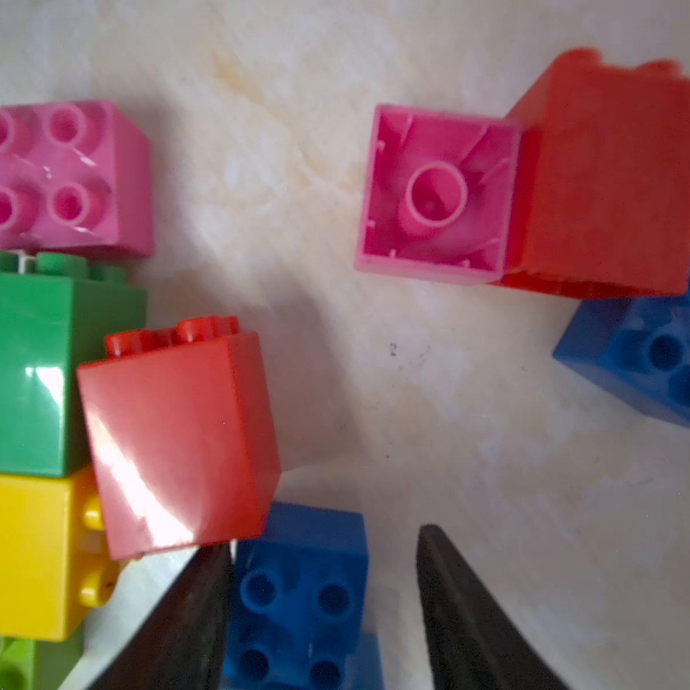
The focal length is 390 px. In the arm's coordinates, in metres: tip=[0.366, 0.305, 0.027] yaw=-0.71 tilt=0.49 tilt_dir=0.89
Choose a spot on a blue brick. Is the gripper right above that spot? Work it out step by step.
Blue brick: at (303, 591)
Spot straight below the gripper: (326, 552)
Error right in the picture ~ -0.005 m
Error up in the picture ~ -0.007 m
Picture right, in the arm's axes = (cos(yaw), sin(yaw)) = (cos(-0.71), sin(-0.71)) = (0.758, -0.652)
Picture up, in the arm's axes = (-sin(yaw), cos(yaw)) = (0.652, 0.758)
Move = error right * picture right + error up * picture up = -0.005 * (0.758, -0.652) + (-0.007) * (0.652, 0.758) = (-0.008, -0.002) m
New position = tip + move = (0.366, 0.305) + (-0.008, -0.002) = (0.358, 0.303) m
Length of the move = sqrt((-0.008)**2 + (-0.002)**2) = 0.008 m
Lined up (within 0.02 m)? 0.008 < 0.02, so yes
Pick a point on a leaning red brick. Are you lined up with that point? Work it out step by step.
Leaning red brick: at (177, 443)
Spot straight below the gripper: (326, 552)
Error right in the picture ~ -0.031 m
Error up in the picture ~ 0.028 m
Picture right, in the arm's axes = (cos(yaw), sin(yaw)) = (cos(-0.71), sin(-0.71)) = (0.758, -0.652)
Picture up, in the arm's axes = (-sin(yaw), cos(yaw)) = (0.652, 0.758)
Move = error right * picture right + error up * picture up = -0.031 * (0.758, -0.652) + 0.028 * (0.652, 0.758) = (-0.005, 0.041) m
New position = tip + move = (0.366, 0.305) + (-0.005, 0.041) = (0.361, 0.346) m
Length of the move = sqrt((-0.005)**2 + 0.041**2) = 0.041 m
Lined up (within 0.02 m)? 0.041 >= 0.02, so no
